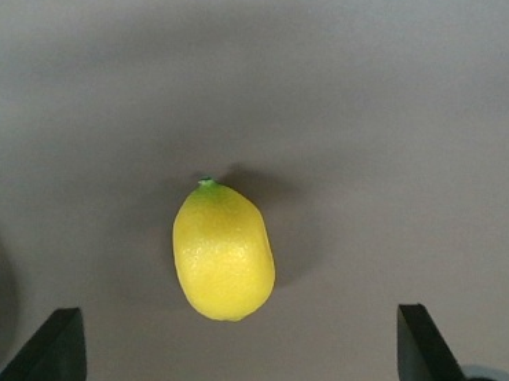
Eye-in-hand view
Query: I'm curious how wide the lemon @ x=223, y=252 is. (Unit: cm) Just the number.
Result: 5.9
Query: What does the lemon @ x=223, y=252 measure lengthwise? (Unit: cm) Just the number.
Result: 9.0
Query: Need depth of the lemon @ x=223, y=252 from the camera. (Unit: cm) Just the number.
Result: 31.2
